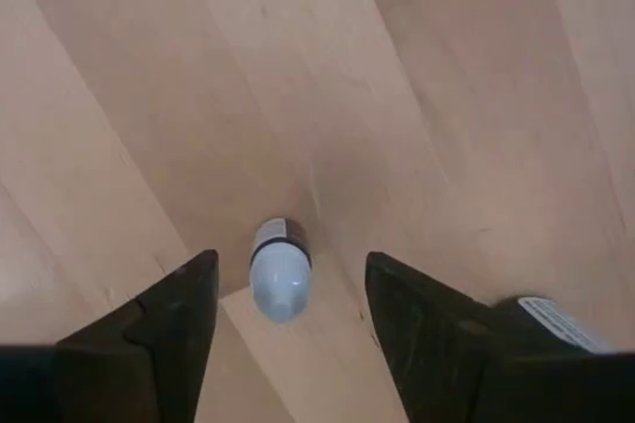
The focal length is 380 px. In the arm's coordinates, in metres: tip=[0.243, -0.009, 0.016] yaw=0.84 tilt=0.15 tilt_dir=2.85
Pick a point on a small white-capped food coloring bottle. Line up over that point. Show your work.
Small white-capped food coloring bottle: at (279, 279)
Where the gripper would land: (297, 277)
Error right in the image ≈ -0.005 m
Error up in the image ≈ 0.000 m
Image right, in the arm's axes = (cos(yaw), sin(yaw)) = (cos(0.84), sin(0.84)) = (0.667, 0.745)
Image up, in the arm's axes = (-sin(yaw), cos(yaw)) = (-0.745, 0.667)
Move = error right · image right + error up · image up = -0.005 · (0.667, 0.745) + 0.000 · (-0.745, 0.667) = (-0.003, -0.004) m
Goal = tip + move = (0.243, -0.009) + (-0.003, -0.004) = (0.240, -0.013) m
Length of the move = √((-0.003)² + (-0.004)²) = 0.005 m
Lined up before the move (within 0.02 m)? 0.005 < 0.02, so yes
